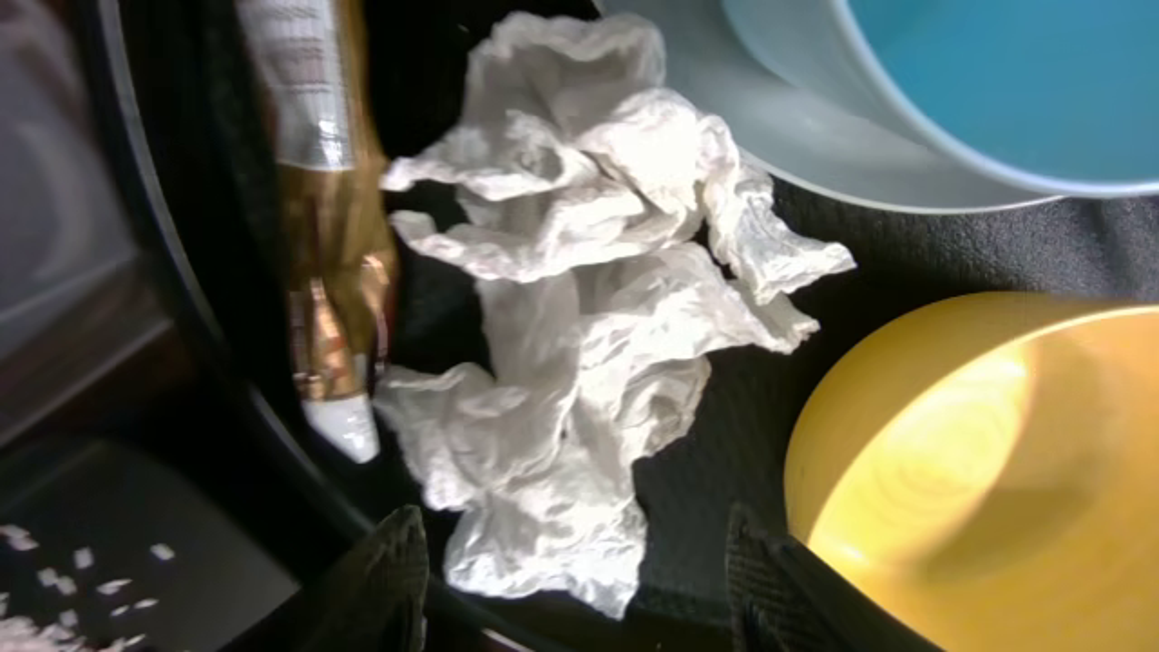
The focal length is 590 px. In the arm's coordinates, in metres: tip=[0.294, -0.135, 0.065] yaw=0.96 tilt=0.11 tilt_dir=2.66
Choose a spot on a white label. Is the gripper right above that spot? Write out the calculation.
White label: pixel (308, 116)
Spot straight below the gripper: (579, 423)
Error right in the picture ≈ -0.051 m
Error up in the picture ≈ 0.063 m
Picture right, in the arm's axes = (cos(yaw), sin(yaw)) = (cos(0.96), sin(0.96)) = (0.574, 0.819)
Picture up, in the arm's axes = (-sin(yaw), cos(yaw)) = (-0.819, 0.574)
Move = error right × picture right + error up × picture up = -0.051 × (0.574, 0.819) + 0.063 × (-0.819, 0.574) = (-0.081, -0.006) m
Target = tip + move = (0.294, -0.135) + (-0.081, -0.006) = (0.213, -0.141) m
Distance to move = √((-0.081)² + (-0.006)²) = 0.081 m
Lined up (within 0.02 m)? 0.081 ≥ 0.02, so no
